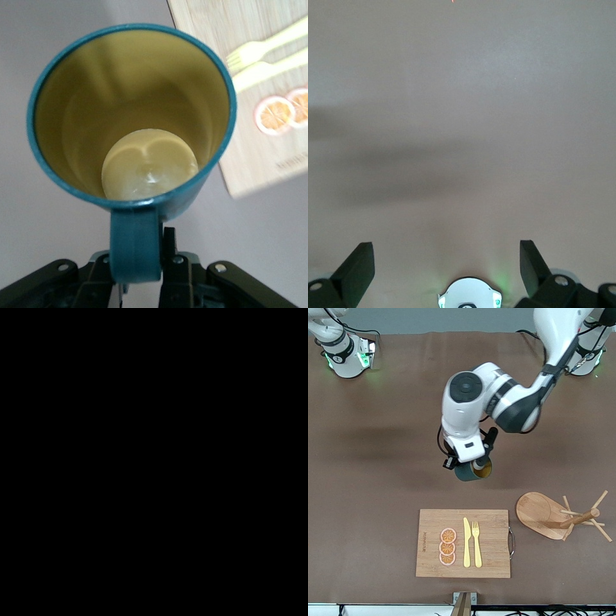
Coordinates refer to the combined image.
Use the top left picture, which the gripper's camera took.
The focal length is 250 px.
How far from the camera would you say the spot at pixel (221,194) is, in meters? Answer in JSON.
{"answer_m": 0.420}

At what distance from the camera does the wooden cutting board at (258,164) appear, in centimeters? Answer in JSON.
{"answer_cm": 39.5}

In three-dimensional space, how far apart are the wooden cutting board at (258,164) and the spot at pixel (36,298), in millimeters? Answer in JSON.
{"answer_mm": 370}

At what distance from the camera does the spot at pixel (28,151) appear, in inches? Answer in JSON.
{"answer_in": 15.0}

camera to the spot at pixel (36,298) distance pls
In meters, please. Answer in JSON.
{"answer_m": 0.094}

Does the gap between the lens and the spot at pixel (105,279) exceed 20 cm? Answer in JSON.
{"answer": false}

